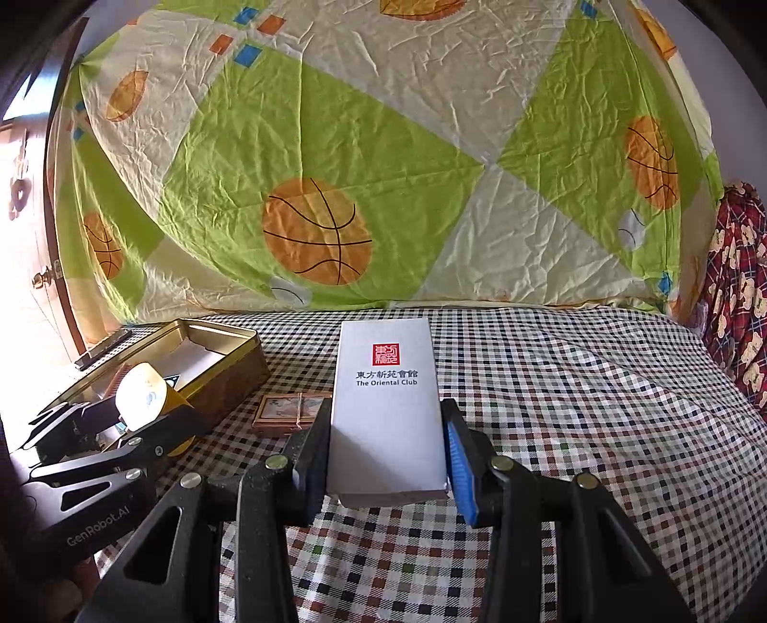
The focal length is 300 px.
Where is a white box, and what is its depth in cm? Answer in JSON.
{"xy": [387, 446], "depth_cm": 9.5}
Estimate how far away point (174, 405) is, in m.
0.13
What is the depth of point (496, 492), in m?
0.07
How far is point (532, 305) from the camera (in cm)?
40.3
